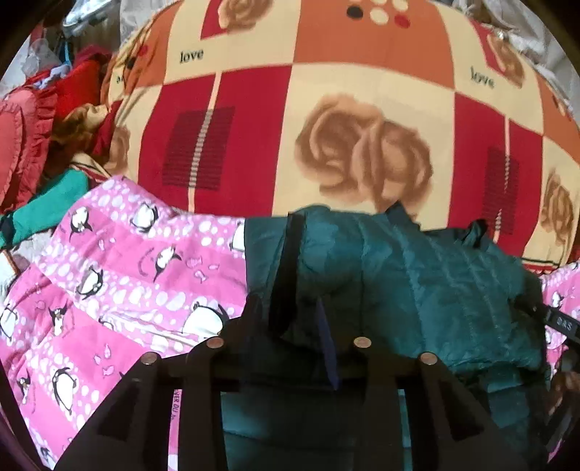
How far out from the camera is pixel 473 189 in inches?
10.03

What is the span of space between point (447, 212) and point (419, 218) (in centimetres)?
5.1

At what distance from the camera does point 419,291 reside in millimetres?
159

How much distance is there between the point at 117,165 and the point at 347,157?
433 mm

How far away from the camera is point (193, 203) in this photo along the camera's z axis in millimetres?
331

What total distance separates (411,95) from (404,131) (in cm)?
6.3

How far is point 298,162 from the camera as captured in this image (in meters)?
0.293

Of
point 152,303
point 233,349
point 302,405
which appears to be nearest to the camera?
point 233,349

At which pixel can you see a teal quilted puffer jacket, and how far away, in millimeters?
[416,283], 166 millimeters

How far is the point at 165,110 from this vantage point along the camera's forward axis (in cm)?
31.2

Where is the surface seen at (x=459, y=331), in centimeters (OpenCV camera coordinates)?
(13.3, 6.9, 12.8)

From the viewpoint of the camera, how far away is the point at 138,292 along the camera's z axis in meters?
0.205

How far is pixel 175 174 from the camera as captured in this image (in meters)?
0.323

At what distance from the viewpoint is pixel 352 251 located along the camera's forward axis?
17.9cm

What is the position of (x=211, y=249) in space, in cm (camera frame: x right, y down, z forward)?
(-9.8, 0.8, 26.4)

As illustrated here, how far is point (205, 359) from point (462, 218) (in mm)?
367

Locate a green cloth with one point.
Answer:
(54, 195)

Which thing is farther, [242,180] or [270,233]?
[242,180]

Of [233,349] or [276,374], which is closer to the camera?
[233,349]

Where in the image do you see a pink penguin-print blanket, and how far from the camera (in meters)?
(127,275), 0.223 meters
